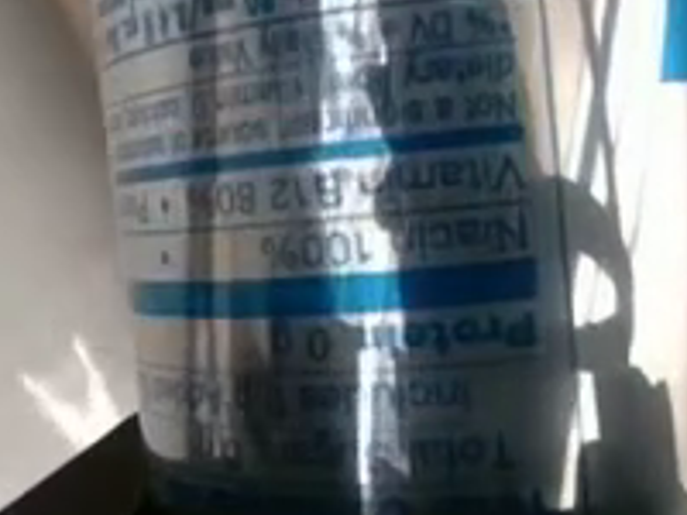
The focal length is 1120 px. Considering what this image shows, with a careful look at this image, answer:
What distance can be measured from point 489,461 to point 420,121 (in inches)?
0.92

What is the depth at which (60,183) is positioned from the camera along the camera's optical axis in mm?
325

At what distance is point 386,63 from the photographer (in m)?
0.074

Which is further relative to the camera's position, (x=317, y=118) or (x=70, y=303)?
(x=70, y=303)

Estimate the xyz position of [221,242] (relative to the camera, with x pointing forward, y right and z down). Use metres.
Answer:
(0.079, -0.009, -0.001)

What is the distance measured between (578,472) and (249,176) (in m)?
0.030

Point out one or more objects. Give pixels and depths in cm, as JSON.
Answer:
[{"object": "can", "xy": [441, 80], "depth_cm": 7.4}]

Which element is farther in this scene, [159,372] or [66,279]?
[66,279]

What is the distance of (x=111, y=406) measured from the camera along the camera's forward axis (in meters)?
0.373

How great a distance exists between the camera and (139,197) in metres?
0.085

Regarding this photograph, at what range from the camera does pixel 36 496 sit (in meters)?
0.081

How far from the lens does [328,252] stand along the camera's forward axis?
0.076m

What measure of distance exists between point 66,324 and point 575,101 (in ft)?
0.957

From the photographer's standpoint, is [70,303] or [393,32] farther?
[70,303]

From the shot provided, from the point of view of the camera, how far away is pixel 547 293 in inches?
2.95

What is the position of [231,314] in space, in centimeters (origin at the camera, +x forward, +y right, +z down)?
(7.9, -0.8, 0.4)

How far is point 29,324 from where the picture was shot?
33.6 centimetres
